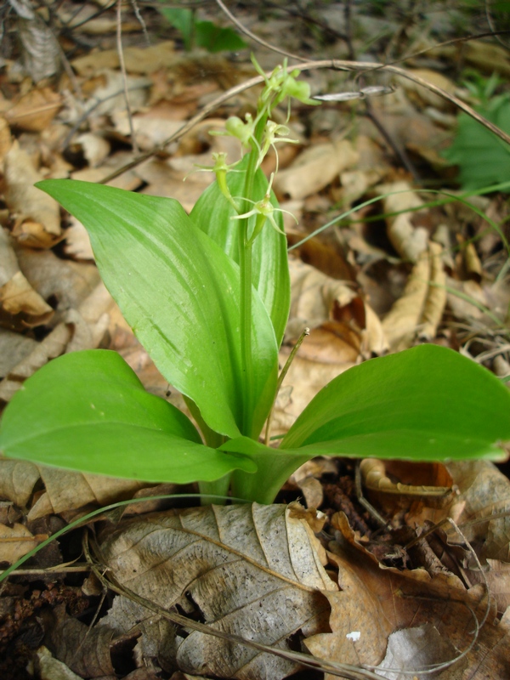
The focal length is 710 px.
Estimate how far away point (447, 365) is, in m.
0.145
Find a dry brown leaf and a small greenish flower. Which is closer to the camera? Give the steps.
Dry brown leaf: at (78, 491), depth ~ 19.0 cm
Small greenish flower: at (263, 213), depth ~ 16.2 cm
Comparison: 16.2 < 19.0
Closer to the camera: small greenish flower
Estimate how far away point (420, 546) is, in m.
0.192
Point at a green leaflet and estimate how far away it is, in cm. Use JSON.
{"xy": [178, 299], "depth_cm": 17.7}
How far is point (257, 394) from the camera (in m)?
0.191
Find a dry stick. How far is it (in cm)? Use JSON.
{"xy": [282, 379], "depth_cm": 18.4}
